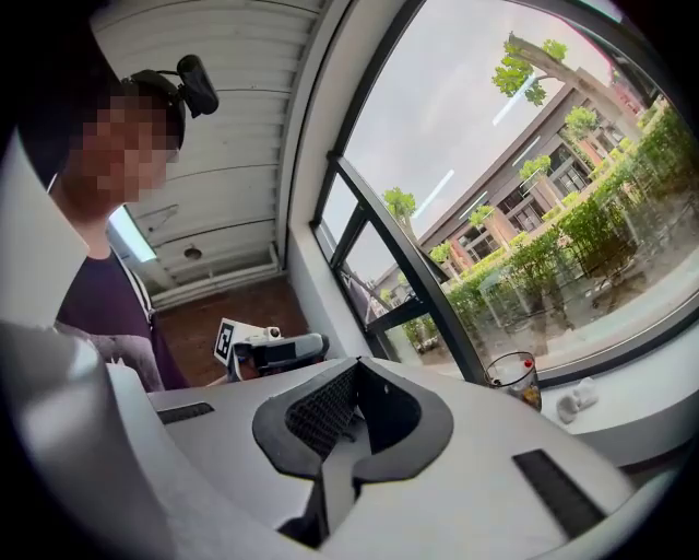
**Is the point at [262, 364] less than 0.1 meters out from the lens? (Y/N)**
N

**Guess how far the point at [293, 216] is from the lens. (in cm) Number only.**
165.2

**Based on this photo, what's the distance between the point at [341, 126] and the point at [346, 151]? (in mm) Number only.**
224

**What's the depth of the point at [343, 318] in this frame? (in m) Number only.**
1.395

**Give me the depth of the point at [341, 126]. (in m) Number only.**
1.050

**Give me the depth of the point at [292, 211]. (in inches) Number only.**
63.0

